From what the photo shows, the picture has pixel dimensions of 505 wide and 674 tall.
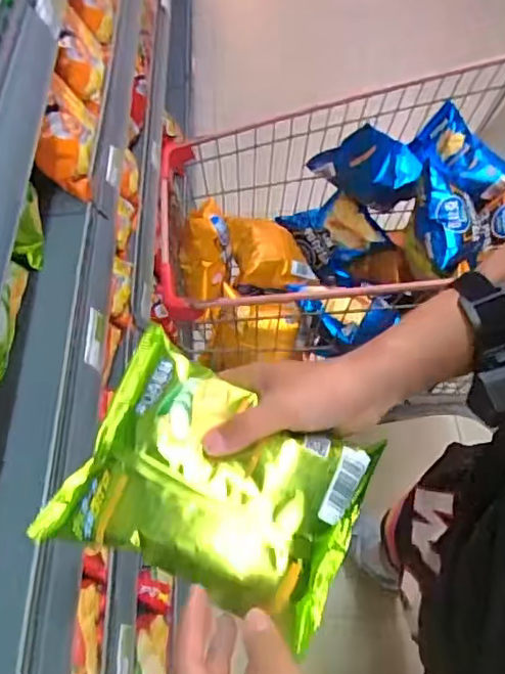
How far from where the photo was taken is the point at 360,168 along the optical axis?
981mm

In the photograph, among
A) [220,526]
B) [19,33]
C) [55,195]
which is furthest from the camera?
[55,195]

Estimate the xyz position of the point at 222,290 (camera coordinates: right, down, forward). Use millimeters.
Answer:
(-52, -79, 1032)

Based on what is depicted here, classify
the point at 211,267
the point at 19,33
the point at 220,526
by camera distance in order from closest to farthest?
the point at 220,526 → the point at 19,33 → the point at 211,267

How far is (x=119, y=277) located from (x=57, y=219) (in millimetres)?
222

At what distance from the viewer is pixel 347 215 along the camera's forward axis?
1057 mm

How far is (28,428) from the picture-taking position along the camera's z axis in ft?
2.914

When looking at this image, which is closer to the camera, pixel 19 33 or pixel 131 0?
pixel 19 33

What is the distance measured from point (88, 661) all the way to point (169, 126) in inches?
51.06

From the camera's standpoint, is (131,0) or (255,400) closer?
(255,400)

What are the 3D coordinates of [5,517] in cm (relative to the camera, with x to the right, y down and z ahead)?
(-34.4, 25.1, 84.6)

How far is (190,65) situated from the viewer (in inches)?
79.81

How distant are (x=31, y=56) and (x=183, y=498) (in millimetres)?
518

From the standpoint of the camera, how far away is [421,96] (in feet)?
3.212

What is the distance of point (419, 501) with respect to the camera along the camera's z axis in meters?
0.661

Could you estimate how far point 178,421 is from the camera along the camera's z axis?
1.326ft

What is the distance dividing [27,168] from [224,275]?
1.249 ft

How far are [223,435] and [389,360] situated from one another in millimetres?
123

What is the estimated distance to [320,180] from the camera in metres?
1.089

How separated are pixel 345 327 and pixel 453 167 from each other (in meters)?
0.346

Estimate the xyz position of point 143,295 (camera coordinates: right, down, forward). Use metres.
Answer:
(-0.207, -0.080, 1.141)

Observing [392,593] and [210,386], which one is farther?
[392,593]

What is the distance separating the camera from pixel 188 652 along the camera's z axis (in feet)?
1.124
